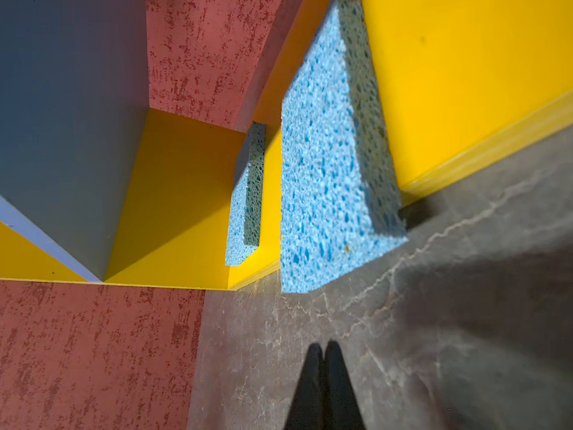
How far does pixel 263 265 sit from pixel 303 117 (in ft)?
0.393

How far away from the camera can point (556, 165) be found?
2.41 inches

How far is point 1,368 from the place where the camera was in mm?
569

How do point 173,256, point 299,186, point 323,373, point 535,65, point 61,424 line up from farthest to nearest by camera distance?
point 61,424 > point 173,256 > point 299,186 > point 323,373 > point 535,65

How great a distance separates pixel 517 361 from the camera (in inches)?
2.59

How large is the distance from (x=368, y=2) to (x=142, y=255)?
307 millimetres

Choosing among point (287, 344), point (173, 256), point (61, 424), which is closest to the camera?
point (287, 344)

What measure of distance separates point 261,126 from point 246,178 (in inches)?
2.18

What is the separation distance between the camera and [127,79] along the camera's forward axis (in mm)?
244

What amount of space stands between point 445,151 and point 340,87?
0.053m

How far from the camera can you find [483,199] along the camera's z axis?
0.078 m

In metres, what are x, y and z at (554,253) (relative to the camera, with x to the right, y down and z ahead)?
(0.060, 0.008, 0.060)

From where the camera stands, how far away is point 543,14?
0.056m

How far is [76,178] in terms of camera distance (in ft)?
0.595

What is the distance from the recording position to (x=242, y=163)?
0.298 metres

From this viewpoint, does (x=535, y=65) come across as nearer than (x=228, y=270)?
Yes

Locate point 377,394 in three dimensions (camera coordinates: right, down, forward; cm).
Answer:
(3.4, 6.2, 11.0)

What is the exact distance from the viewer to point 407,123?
0.095 meters

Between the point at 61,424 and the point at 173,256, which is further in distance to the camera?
the point at 61,424

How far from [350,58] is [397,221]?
6.8 cm

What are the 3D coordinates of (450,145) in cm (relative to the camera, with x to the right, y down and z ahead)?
(4.6, -1.8, 7.7)

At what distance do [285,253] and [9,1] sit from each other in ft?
0.408

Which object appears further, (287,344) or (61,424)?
(61,424)
